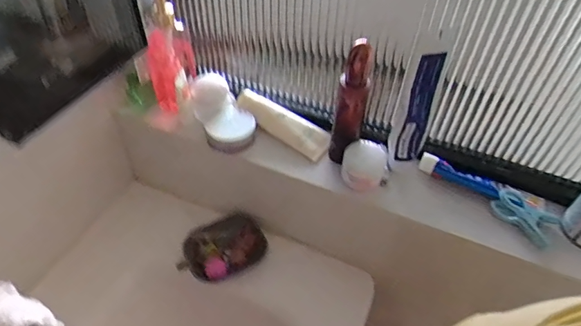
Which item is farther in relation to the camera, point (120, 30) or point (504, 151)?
point (504, 151)

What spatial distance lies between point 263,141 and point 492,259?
1.139ft

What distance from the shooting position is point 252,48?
2.077 ft

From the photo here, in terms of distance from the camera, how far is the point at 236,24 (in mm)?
614

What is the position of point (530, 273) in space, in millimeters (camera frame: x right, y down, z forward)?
(297, 137, 510)

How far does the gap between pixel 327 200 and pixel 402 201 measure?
0.338 ft

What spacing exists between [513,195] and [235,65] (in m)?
0.446

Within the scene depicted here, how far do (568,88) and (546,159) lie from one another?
0.371 feet

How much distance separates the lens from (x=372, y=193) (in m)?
0.548

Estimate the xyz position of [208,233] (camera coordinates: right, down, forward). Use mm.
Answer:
(-131, 113, 656)

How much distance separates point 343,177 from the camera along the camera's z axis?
56.3cm

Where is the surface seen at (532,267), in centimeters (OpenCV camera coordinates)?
(29.5, 12.8, 50.3)

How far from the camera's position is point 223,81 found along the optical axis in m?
0.639

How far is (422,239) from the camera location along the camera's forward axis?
1.819 ft

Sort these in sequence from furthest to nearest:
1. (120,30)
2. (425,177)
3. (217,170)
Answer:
(217,170)
(425,177)
(120,30)

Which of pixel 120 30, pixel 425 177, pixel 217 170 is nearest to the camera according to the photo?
pixel 120 30

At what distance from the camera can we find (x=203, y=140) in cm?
61.3

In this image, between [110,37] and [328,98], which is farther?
[328,98]

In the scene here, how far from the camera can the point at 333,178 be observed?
578 mm

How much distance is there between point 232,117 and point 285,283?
10.43 inches

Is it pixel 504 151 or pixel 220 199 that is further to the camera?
pixel 220 199

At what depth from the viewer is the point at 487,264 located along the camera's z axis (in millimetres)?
532

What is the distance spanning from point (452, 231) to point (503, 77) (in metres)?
0.210
